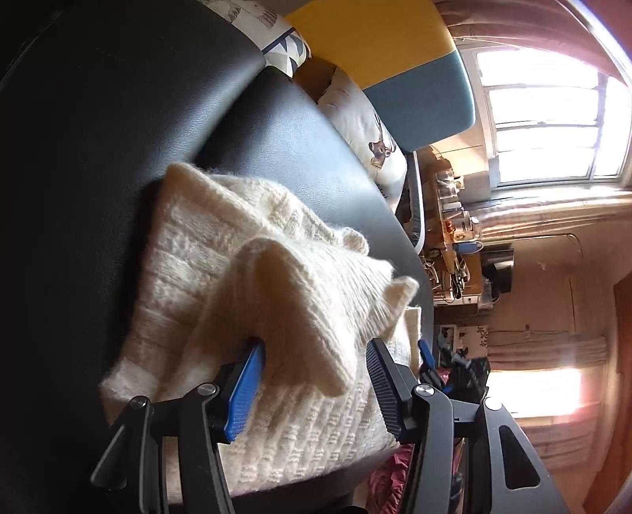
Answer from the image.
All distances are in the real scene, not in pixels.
The point at (505,285) and the point at (276,114): distance? Answer in a sentence. Answer: They're about 2924 millimeters apart.
In the actual world, the point at (183,187) is how far from the point at (178,258)? Tell me briefly. Answer: Roughly 41 millimeters in a straight line.
Depth-wise, the point at (178,258) or the point at (502,389): which comes first? Answer in a sentence. Answer: That's the point at (178,258).
